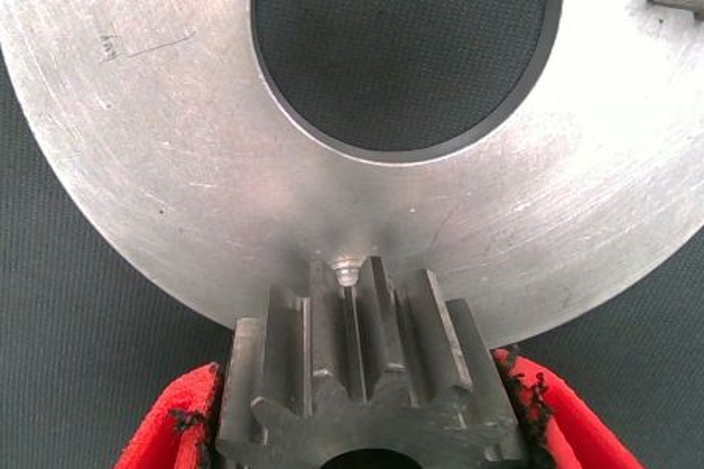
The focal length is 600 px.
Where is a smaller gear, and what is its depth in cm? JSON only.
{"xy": [368, 465], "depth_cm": 8.1}
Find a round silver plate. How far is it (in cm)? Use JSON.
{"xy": [170, 161], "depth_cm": 11.2}
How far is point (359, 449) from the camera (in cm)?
8.2
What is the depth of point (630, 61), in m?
0.102
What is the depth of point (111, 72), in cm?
10.5
